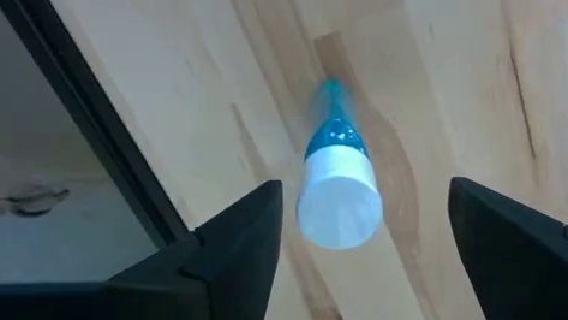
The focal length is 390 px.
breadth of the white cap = 2 centimetres
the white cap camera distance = 10 centimetres
